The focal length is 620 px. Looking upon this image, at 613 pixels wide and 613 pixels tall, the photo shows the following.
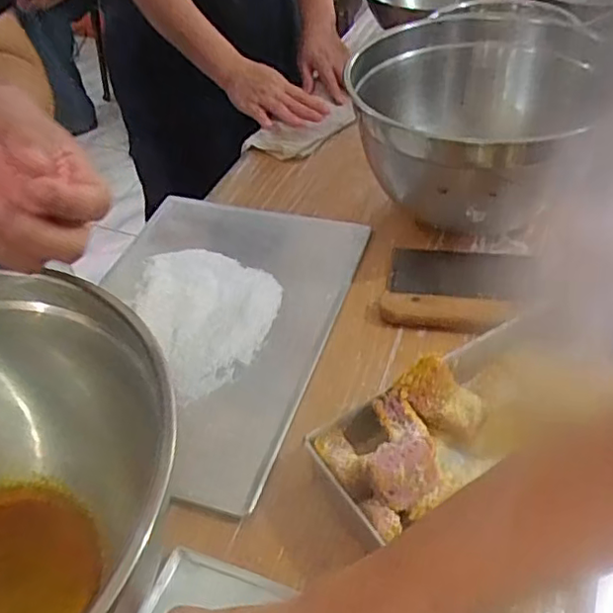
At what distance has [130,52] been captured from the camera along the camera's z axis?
98.3cm

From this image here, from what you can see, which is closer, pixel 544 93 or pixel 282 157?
pixel 544 93

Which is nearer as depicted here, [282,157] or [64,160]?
[64,160]

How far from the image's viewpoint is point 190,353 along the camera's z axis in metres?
0.578

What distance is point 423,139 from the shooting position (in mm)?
546

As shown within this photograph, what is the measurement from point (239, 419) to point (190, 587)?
0.144 meters

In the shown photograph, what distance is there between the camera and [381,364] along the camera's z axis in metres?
0.556

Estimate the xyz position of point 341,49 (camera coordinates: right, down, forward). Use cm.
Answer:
(5.6, -41.2, 99.8)

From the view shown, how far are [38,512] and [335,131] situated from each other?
628 millimetres

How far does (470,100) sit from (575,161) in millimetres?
266

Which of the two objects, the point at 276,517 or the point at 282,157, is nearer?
the point at 276,517

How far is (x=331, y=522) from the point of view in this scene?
0.451 m

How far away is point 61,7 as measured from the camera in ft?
7.946

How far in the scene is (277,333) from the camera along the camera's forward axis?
0.596 metres

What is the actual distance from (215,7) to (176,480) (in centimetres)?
83.6

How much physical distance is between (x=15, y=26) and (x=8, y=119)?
0.913 ft

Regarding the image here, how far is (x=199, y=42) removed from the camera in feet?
2.924

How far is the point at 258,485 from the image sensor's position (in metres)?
0.480

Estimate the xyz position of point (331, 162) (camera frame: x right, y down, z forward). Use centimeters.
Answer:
(3.2, -18.5, 79.9)

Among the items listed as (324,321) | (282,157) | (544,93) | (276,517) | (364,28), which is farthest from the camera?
(364,28)

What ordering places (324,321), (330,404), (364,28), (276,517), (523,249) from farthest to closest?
(364,28)
(523,249)
(324,321)
(330,404)
(276,517)

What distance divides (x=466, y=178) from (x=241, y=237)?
271 millimetres

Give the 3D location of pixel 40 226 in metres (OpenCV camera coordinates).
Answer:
(-0.129, -0.039, 0.302)
